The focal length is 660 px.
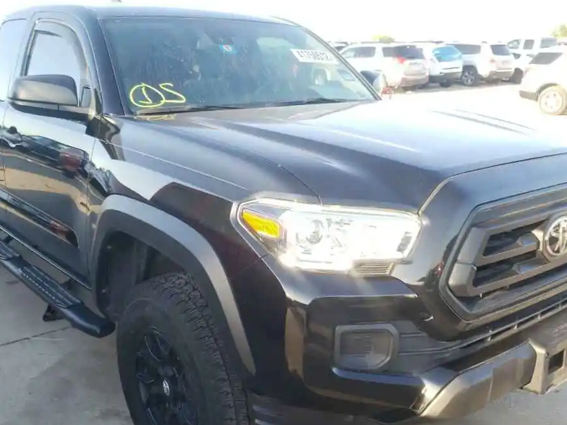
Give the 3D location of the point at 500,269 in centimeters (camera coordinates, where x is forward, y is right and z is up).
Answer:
(222, 74, -19)

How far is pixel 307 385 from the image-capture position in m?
2.09

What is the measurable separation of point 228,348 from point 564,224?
50.6 inches

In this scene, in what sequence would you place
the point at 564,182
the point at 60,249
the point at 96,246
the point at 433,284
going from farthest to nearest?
the point at 60,249
the point at 96,246
the point at 564,182
the point at 433,284

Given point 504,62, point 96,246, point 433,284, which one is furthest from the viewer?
point 504,62

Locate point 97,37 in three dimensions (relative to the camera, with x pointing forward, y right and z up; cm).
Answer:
(317, -90, 85)

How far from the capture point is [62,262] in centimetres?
351

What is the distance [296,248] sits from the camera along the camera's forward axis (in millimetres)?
2078

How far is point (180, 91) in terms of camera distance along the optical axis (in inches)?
124

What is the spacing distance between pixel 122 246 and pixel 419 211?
143 cm

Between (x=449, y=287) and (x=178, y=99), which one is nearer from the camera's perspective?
(x=449, y=287)

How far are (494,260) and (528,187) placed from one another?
34 centimetres

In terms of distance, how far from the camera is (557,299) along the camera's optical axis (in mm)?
2501

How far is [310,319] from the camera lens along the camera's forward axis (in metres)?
2.02

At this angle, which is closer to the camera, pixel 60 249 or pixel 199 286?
pixel 199 286

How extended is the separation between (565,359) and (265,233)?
1.22 metres

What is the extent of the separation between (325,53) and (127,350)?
220cm

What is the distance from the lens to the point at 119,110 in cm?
296

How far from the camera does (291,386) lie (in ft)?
6.96

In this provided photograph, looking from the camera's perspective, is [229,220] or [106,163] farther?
[106,163]

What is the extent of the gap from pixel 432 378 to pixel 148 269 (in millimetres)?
1316

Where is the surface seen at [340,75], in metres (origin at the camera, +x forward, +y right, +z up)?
(3.92, 0.34, 0.82)

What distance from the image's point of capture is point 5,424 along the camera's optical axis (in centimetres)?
319
